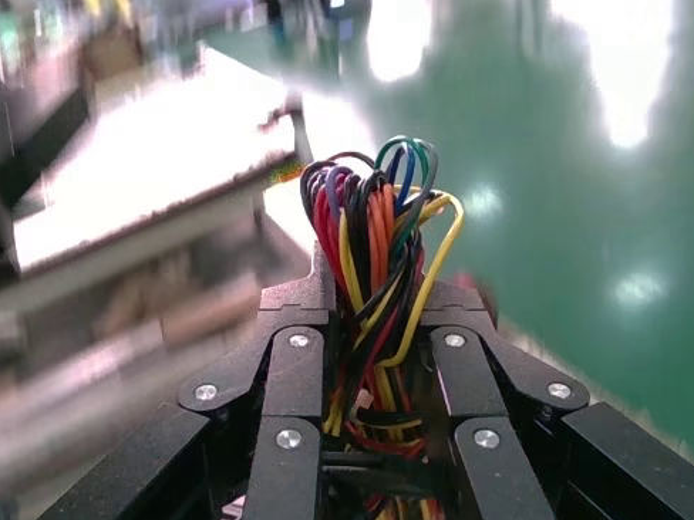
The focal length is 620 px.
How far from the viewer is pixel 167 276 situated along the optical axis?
1.577 m

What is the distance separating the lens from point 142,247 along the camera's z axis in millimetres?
993

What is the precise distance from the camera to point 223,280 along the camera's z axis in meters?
1.503

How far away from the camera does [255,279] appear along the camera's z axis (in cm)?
147.5

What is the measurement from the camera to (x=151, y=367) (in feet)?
4.209

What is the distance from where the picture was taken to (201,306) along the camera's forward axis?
143.0 cm

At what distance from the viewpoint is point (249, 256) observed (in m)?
1.571

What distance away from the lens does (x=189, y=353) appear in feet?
4.245

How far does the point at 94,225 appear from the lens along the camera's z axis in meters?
0.998

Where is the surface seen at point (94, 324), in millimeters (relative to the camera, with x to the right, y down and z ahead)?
(-604, 155, 1457)

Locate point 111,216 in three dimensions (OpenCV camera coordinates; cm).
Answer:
(-39.2, -7.2, 101.4)
